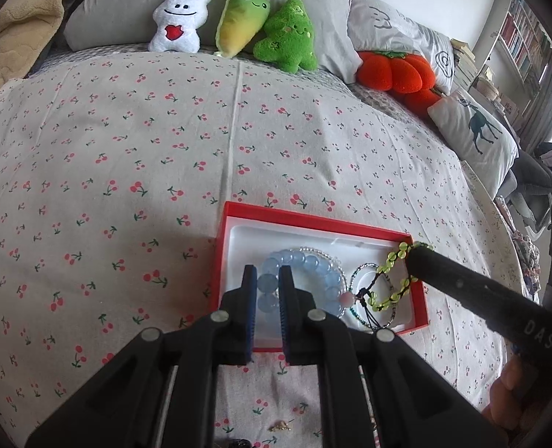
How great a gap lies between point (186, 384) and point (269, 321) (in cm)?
7.8

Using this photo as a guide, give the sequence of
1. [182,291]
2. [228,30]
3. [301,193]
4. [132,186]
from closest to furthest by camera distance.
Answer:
[182,291] → [132,186] → [301,193] → [228,30]

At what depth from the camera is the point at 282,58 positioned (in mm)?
406

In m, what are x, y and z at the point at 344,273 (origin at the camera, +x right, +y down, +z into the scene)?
(0.054, 0.039, 0.170)

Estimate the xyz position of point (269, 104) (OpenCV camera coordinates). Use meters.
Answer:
(-0.009, -0.168, 0.286)

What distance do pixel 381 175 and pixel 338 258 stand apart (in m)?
0.223

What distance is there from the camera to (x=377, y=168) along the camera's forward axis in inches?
13.17

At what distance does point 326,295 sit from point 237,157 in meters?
0.172

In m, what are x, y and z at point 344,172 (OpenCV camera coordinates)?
(0.094, -0.070, 0.291)

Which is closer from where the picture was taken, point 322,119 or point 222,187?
point 222,187

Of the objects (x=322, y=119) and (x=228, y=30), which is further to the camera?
(x=228, y=30)

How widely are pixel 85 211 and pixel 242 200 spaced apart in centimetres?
15.2

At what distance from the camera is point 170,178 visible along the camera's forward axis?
0.195 meters

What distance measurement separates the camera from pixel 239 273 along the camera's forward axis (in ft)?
0.466

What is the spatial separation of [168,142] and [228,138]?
0.071 m

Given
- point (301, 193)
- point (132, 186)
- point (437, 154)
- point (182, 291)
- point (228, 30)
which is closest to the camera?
point (182, 291)

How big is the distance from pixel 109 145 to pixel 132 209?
9.6 centimetres

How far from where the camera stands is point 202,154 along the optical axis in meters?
0.226

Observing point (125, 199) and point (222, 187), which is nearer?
point (125, 199)

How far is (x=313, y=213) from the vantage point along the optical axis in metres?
0.228

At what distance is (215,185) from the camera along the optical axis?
0.211m

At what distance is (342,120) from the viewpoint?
329mm

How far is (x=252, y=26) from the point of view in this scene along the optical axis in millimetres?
344
